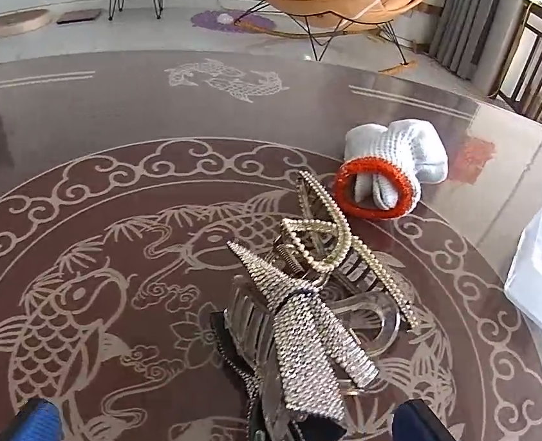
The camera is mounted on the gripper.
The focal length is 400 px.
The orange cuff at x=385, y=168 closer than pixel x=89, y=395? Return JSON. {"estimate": false}
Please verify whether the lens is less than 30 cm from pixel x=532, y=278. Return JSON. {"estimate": true}
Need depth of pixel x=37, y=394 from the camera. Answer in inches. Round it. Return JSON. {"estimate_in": 5}
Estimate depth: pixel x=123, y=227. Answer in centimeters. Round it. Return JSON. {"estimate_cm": 20}
